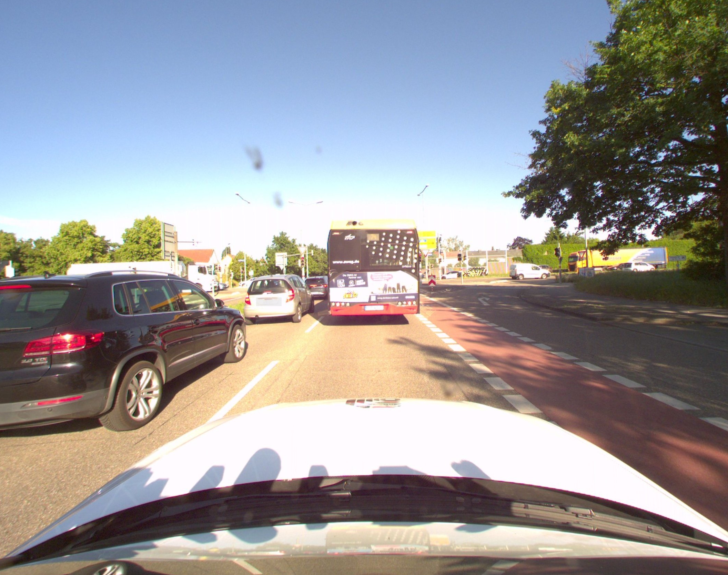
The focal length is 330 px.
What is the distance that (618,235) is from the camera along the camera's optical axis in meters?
15.6

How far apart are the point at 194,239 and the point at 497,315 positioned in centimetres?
3576

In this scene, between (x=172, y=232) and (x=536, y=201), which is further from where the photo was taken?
(x=172, y=232)

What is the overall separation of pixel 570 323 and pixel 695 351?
3395 millimetres

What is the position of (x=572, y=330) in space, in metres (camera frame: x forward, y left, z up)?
(8.52, -5.33, -1.08)

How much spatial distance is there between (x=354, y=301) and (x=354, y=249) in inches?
55.1

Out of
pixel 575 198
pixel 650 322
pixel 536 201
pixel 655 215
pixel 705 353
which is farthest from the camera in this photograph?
pixel 655 215

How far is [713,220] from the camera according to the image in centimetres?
1497

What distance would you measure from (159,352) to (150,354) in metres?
0.11

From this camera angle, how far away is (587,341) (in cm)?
724

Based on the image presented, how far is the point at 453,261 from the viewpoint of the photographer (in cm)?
6478

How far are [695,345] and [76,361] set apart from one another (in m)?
9.90

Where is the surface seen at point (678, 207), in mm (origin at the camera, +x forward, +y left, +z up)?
(14293, -13815, 3471)

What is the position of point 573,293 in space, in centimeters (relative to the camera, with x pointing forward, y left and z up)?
(1726, -1092, -32)

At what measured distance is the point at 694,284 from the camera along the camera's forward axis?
11.9m

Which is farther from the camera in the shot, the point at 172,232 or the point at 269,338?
the point at 172,232

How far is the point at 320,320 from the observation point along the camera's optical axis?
1106 cm

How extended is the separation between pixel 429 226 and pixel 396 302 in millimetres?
22623

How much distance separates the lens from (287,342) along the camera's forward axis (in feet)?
25.5

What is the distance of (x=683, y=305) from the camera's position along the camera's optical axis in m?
10.8

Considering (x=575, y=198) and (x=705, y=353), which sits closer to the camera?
(x=705, y=353)

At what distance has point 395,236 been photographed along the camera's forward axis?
29.9ft

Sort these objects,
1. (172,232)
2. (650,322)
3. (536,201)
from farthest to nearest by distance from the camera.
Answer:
(172,232), (536,201), (650,322)
